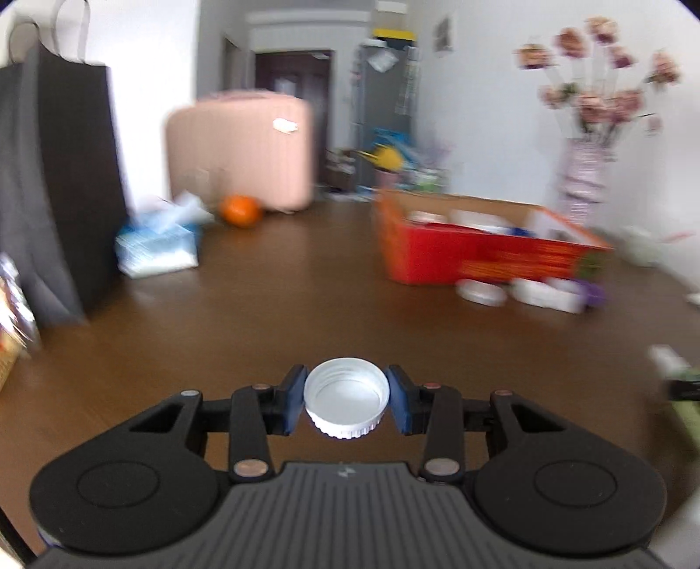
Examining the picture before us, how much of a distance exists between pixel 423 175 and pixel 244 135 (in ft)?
5.658

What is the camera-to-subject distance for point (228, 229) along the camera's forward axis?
0.542 m

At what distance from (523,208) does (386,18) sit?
143.41 inches

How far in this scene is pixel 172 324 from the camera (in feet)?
0.951

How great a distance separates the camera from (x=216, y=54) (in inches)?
95.33

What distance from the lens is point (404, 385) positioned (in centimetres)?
11.1

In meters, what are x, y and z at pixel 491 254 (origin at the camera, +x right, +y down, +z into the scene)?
(0.168, -0.045, 0.357)

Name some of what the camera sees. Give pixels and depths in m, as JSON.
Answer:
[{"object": "brown table", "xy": [271, 315], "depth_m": 0.313}, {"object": "white cap", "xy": [346, 402], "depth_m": 0.129}]

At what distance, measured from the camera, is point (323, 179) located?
183.20 inches

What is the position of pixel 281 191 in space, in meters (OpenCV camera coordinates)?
(-0.128, -0.195, 0.600)

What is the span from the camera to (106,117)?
32.8 centimetres

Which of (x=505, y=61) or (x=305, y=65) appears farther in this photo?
(x=305, y=65)

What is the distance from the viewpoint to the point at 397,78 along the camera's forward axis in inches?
101.73

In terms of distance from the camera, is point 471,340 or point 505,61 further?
point 505,61

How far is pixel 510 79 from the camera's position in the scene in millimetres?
1183

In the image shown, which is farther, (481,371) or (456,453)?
(481,371)

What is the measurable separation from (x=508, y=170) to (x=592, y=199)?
2.780ft

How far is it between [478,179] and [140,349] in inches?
72.15
